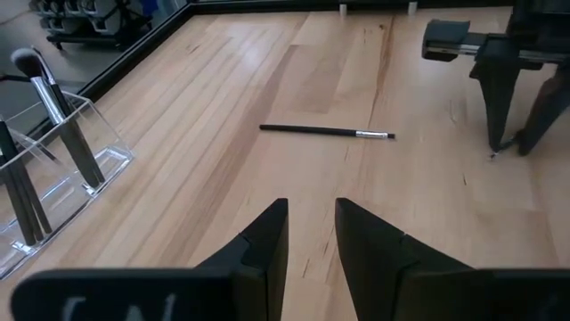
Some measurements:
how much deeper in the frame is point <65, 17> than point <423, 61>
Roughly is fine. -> I'd say 205 cm.
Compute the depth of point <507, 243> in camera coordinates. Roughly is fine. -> Somewhere near 20 cm.
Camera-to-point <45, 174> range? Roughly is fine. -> 32 cm or so.
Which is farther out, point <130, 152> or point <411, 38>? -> point <411, 38>
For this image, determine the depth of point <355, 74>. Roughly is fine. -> 36 cm.
